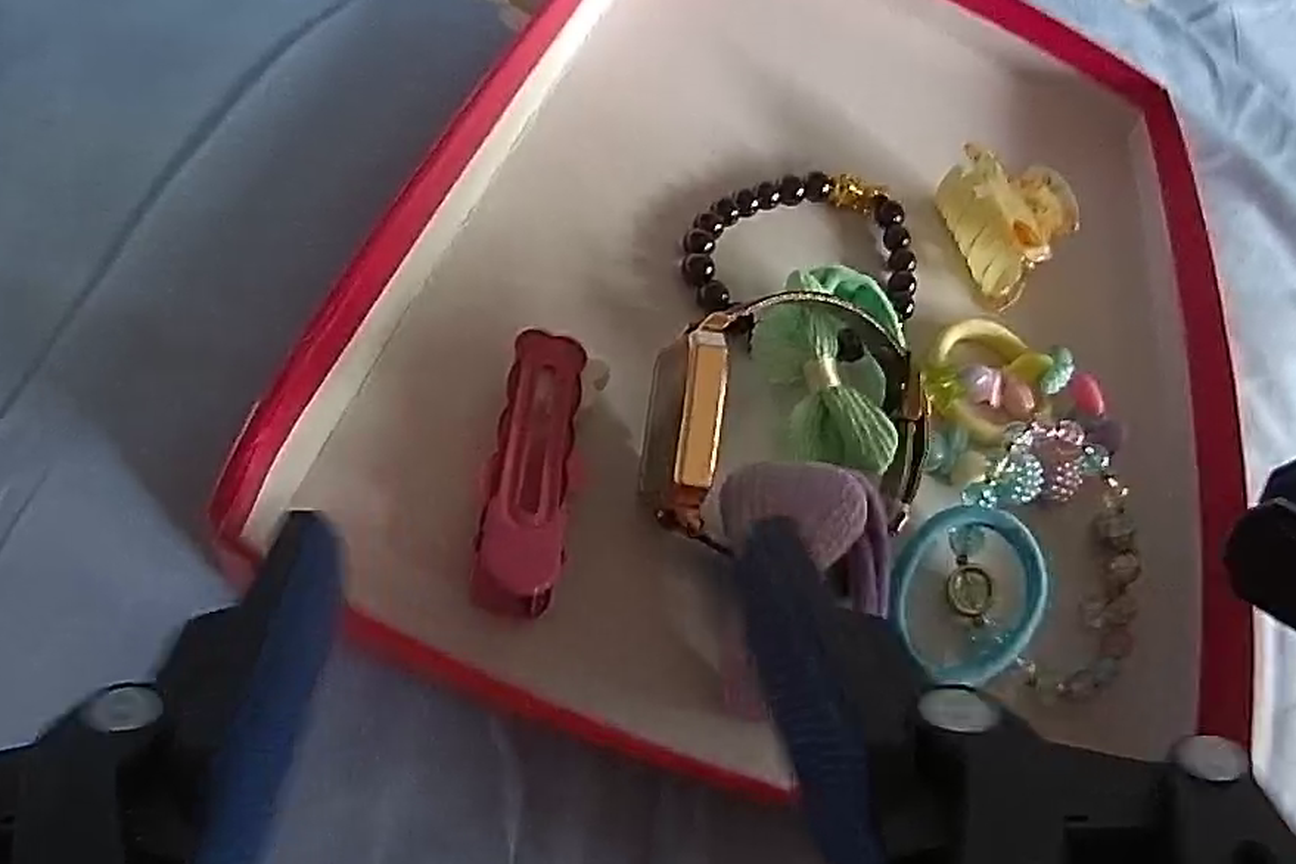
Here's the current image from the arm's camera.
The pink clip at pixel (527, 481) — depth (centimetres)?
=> 16.1
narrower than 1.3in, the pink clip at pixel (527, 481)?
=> Yep.
